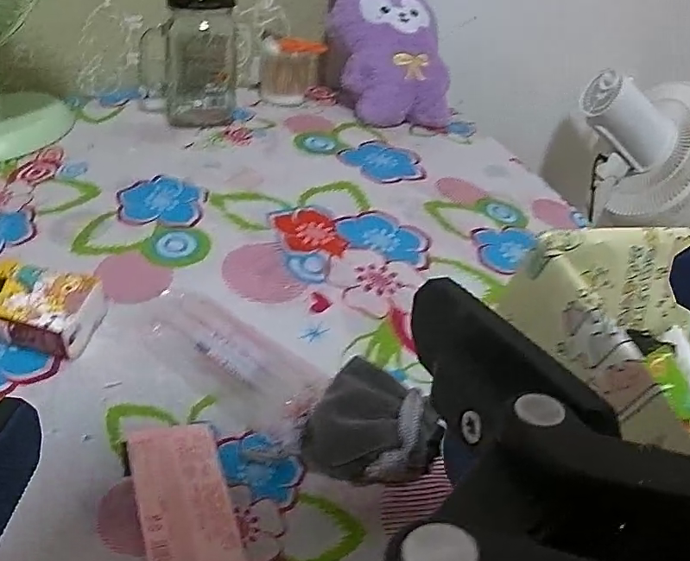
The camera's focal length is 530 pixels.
(1) Check which of the point at (275, 459) and the point at (91, 518) is farther from the camera.
Solution: the point at (275, 459)
(2) Check which of the point at (470, 241) and the point at (306, 381) is farther from the camera.
Solution: the point at (470, 241)
(3) Check which of the point at (34, 404) and the point at (314, 233) is farther from the camera.
Solution: the point at (314, 233)
(4) What's the z-distance of the point at (345, 471) from the camera? Answer in millimeters.
Solution: 225 mm
